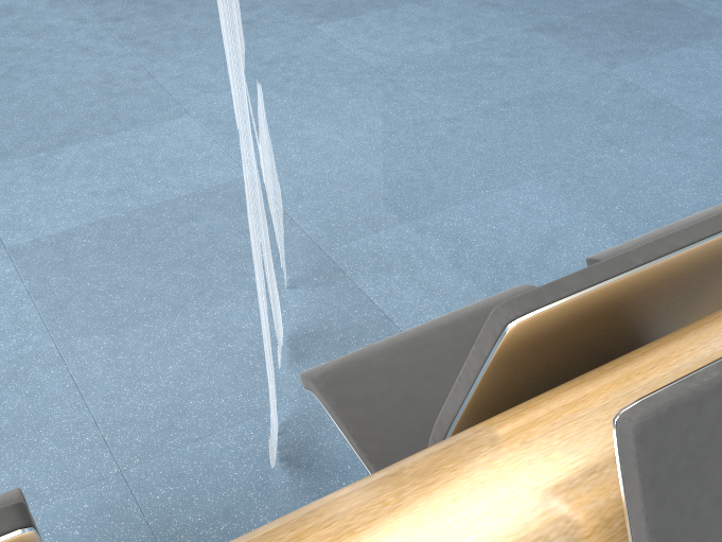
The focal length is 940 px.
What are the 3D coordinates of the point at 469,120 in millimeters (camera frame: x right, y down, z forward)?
(373, -518, 3243)

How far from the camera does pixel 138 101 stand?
3436mm

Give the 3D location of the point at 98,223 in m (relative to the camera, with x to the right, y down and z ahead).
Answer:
(-0.76, -0.14, 2.79)

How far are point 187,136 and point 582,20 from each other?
1.79 m

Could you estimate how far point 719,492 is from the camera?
879 millimetres

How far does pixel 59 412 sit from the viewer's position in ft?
7.07

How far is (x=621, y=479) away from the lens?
33.6 inches

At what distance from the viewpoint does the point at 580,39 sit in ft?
12.4

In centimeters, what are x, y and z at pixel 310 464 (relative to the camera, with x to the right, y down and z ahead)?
(-11, 41, 199)

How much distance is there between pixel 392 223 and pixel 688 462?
1.92 metres

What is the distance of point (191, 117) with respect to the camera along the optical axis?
332cm

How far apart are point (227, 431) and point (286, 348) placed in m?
0.30

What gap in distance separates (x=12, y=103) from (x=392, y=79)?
1355 millimetres

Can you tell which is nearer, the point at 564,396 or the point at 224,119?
the point at 564,396

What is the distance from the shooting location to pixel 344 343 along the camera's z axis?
2.31 meters

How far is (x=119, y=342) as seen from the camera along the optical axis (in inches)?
92.4

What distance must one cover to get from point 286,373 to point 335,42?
1967 mm

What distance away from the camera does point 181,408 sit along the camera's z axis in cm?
215

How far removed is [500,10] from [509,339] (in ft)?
11.0

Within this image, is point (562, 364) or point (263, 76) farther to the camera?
point (263, 76)

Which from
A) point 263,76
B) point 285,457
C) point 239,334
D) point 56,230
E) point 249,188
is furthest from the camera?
point 263,76

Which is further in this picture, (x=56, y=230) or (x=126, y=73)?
(x=126, y=73)

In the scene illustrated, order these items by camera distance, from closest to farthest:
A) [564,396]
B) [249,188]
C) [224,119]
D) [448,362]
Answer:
[564,396], [448,362], [249,188], [224,119]
